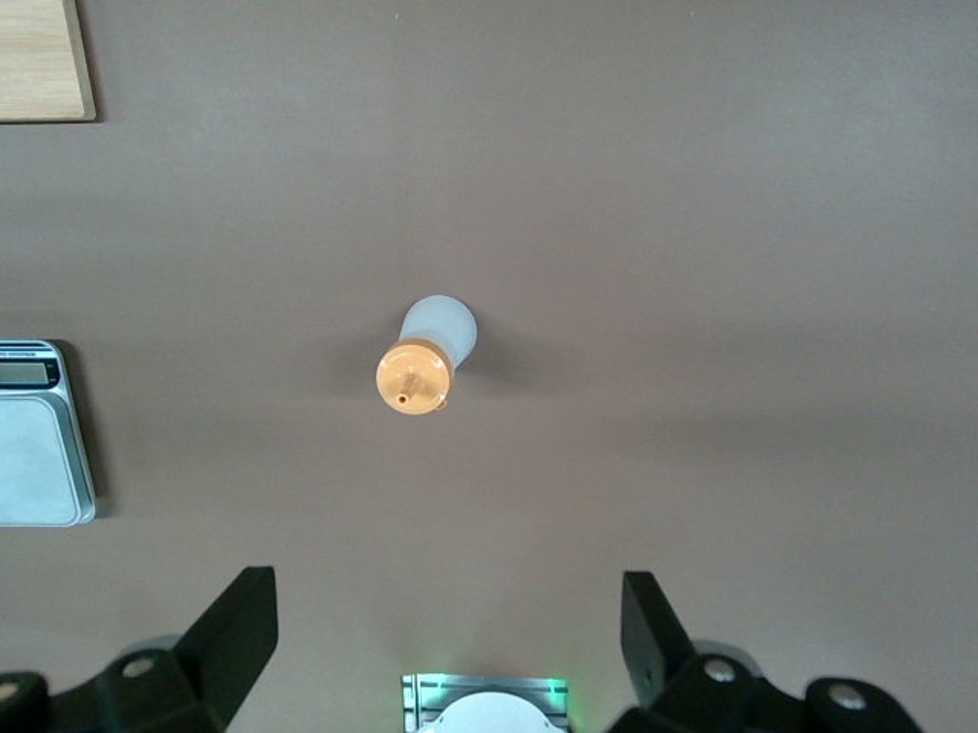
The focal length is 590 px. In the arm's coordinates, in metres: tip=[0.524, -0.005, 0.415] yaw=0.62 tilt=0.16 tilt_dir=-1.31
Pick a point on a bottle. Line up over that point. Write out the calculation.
Bottle: at (428, 358)
Where the gripper would land: (501, 317)
Gap right in the picture ≈ -0.046 m
Gap up in the picture ≈ 0.000 m
Picture right, in the arm's axes = (cos(yaw), sin(yaw)) = (cos(0.62), sin(0.62)) = (0.814, 0.581)
Picture up, in the arm's axes = (-sin(yaw), cos(yaw)) = (-0.581, 0.814)
Move = gap right × picture right + gap up × picture up = -0.046 × (0.814, 0.581) + 0.000 × (-0.581, 0.814) = (-0.037, -0.027) m
Goal = tip + move = (0.524, -0.005) + (-0.037, -0.027) = (0.487, -0.032) m
Distance to move = √((-0.037)² + (-0.027)²) = 0.046 m
Lined up already (within 0.02 m)? 0.046 ≥ 0.02, so no
